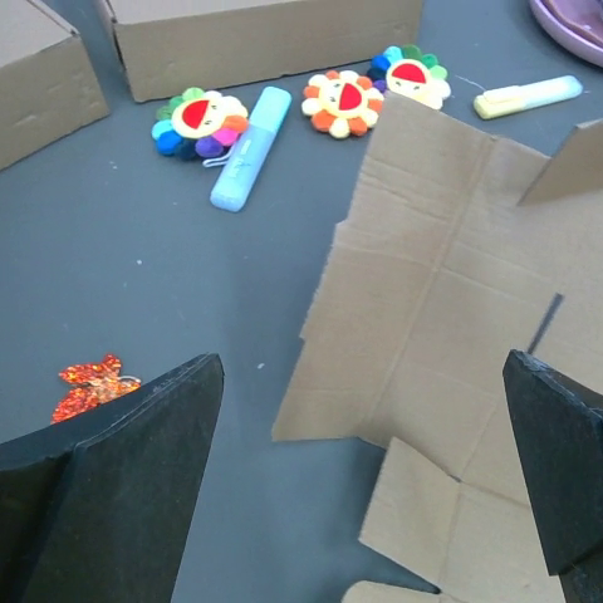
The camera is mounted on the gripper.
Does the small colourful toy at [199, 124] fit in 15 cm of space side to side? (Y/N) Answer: Y
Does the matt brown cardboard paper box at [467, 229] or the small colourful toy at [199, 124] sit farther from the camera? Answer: the small colourful toy
